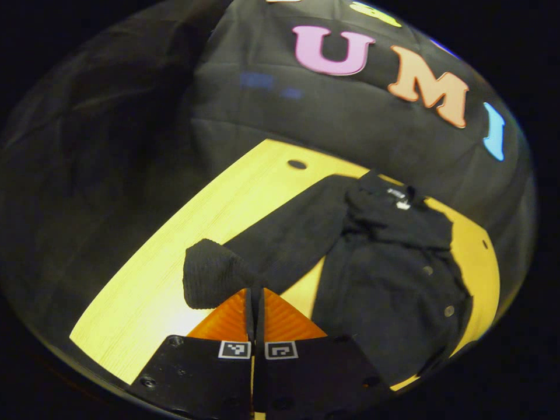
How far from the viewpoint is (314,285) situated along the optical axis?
0.201 meters

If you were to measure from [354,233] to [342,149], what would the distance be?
47.6 centimetres

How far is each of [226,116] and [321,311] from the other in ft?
2.659

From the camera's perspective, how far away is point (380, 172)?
61.9 cm

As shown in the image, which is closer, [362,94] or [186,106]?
[362,94]

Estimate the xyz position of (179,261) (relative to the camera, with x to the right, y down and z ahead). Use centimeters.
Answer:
(-12.0, 7.1, 19.1)

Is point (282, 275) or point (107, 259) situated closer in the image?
point (282, 275)

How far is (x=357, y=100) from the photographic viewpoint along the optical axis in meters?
0.495

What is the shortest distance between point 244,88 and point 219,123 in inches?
8.43

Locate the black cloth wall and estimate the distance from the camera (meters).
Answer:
[258, 111], 0.639 meters

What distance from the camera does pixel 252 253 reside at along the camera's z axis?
0.218 m

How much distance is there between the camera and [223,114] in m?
0.663

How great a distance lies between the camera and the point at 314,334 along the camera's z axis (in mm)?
75

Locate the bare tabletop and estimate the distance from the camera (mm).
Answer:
[159, 256], 187 mm

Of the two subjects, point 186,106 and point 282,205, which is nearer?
point 282,205

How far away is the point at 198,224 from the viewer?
0.803 feet

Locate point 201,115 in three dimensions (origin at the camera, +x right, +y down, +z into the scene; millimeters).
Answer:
(-334, -484, 665)

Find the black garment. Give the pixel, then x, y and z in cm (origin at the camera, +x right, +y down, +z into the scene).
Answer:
(387, 274), at (15.5, 10.1, 21.5)

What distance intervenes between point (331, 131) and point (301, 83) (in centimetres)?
24.2

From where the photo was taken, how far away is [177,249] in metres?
0.202
